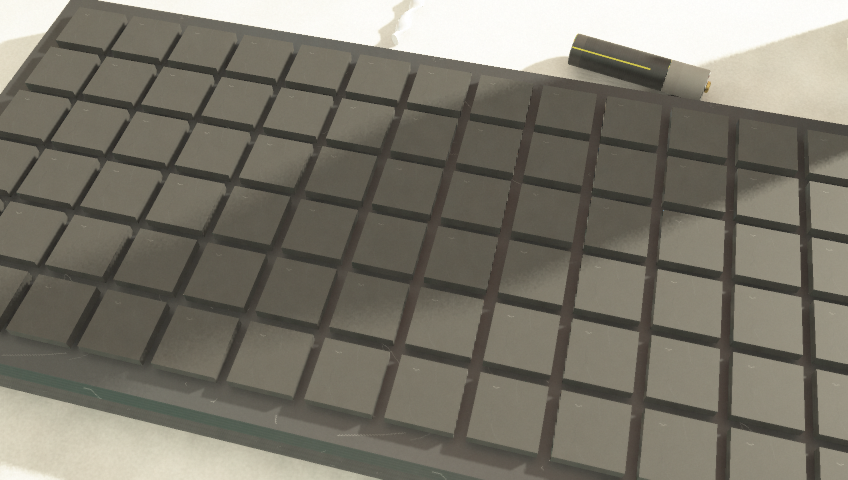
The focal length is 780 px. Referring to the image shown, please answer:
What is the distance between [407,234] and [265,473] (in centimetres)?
6.9

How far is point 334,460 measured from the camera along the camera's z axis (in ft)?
0.588

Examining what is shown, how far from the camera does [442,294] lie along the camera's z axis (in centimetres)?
19.3

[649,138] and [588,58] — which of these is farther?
[588,58]

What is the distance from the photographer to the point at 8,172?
0.706ft

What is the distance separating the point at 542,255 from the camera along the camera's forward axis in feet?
0.653

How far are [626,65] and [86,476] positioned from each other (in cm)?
19.4

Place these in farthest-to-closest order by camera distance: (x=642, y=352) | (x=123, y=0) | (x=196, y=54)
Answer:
(x=123, y=0) → (x=196, y=54) → (x=642, y=352)

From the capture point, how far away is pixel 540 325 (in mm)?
188

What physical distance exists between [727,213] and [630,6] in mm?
102

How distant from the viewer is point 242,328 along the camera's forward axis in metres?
0.191

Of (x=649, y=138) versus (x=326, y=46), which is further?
(x=326, y=46)

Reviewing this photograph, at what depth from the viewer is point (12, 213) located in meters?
0.207

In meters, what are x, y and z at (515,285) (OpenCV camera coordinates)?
(0.023, 0.011, 0.194)

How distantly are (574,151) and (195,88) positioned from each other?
0.113m

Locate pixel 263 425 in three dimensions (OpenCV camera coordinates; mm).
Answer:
(-37, 42, 178)

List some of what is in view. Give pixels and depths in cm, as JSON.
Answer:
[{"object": "battery", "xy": [639, 67], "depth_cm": 24.8}]

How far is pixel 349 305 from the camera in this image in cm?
19.1
